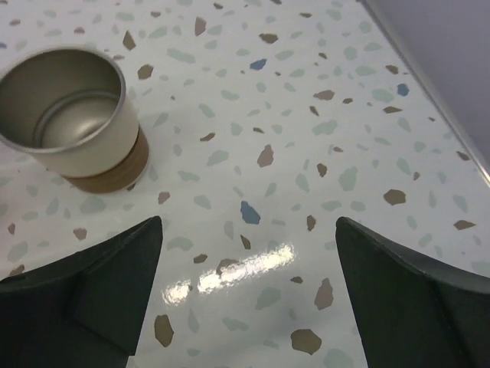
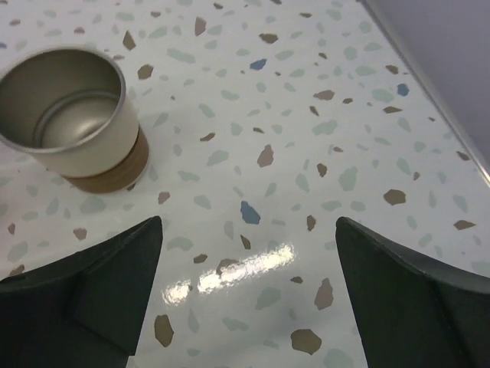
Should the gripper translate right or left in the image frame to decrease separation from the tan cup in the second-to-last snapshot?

left

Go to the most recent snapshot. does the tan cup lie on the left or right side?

left

